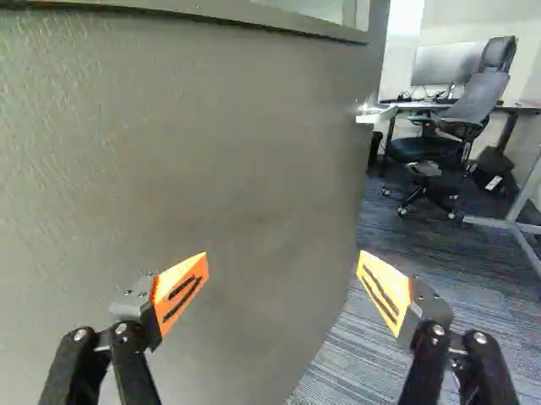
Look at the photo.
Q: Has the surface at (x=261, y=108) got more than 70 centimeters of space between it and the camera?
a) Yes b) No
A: b
